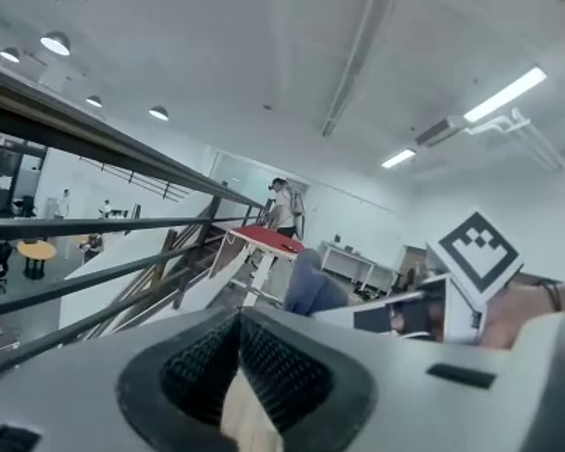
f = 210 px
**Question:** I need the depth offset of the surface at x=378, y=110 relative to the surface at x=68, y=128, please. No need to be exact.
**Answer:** ~12 feet.

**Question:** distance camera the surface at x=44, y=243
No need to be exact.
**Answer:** ~11 feet.

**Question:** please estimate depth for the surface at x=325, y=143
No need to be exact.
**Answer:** ~19 feet.

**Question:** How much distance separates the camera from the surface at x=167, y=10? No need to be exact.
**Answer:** ~7 feet.

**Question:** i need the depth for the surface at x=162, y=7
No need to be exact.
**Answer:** ~7 feet.

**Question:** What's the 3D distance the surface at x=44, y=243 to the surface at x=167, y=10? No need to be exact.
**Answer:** ~21 feet.

